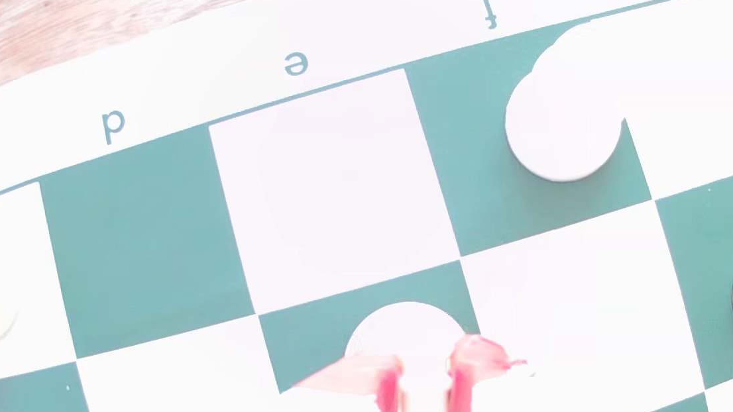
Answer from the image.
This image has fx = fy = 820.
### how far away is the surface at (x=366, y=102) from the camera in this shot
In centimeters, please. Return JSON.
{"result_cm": 14.9}

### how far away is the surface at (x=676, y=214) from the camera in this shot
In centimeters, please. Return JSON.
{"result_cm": 14.1}

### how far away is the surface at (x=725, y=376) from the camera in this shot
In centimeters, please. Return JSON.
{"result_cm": 13.6}

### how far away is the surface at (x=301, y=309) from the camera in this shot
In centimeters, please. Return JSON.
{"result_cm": 14.4}

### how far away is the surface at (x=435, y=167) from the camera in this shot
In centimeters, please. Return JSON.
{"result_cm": 14.6}

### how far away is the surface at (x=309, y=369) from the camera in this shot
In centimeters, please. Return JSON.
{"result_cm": 14.2}

